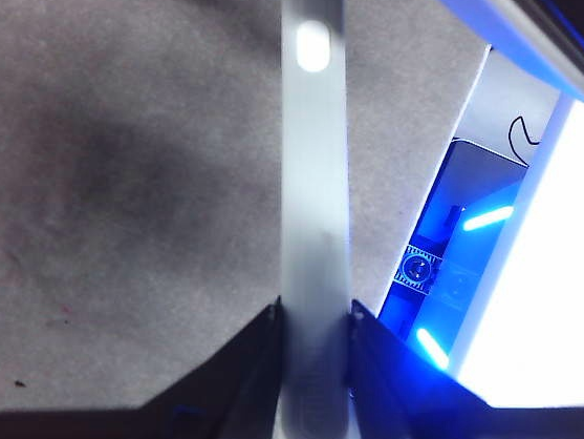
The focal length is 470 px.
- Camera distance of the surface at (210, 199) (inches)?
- 9.9 in
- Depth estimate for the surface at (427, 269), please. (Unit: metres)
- 0.878 m
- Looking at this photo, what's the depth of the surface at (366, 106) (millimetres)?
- 254 mm
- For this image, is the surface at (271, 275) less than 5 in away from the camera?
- no
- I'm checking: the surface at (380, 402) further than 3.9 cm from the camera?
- yes
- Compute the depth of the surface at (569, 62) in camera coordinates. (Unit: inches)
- 3.5 in
